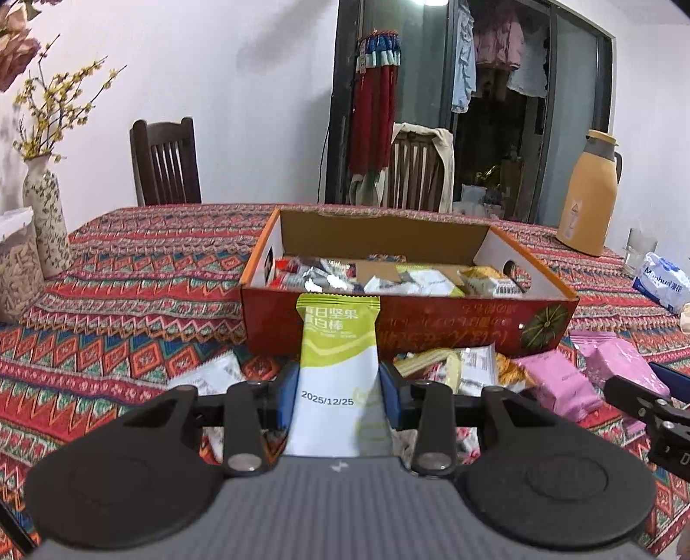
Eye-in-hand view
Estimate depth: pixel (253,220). 0.62 m.
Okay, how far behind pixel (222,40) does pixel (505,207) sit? 2.34 m.
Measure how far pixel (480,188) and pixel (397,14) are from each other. 2.55 m.
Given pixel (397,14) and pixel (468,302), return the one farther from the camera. Pixel (397,14).
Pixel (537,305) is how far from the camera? 0.27 m.
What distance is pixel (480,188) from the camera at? 3.69 m.
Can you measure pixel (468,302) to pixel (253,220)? 0.48 m.
